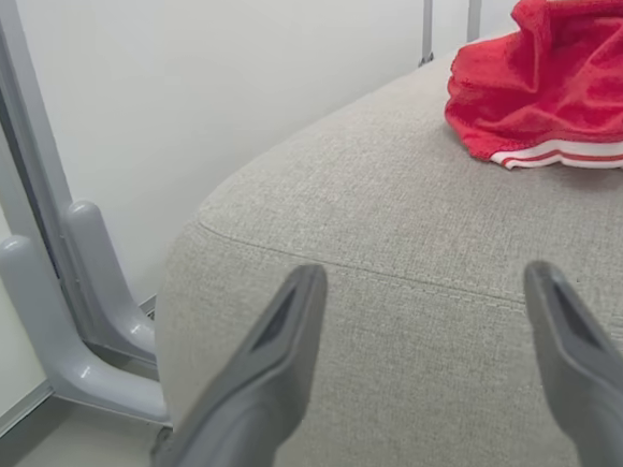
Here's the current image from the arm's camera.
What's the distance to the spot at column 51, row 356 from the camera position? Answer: I'd estimate 62 centimeters.
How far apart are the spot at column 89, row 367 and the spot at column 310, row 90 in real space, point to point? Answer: Somewhere around 58 centimeters.
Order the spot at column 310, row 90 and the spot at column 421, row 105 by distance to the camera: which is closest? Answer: The spot at column 421, row 105 is nearer.
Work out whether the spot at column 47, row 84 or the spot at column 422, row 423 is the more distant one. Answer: The spot at column 47, row 84 is further.
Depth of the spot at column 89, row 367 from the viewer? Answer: 65 centimeters or so.
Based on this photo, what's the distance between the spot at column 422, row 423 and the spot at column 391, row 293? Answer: roughly 7 centimeters
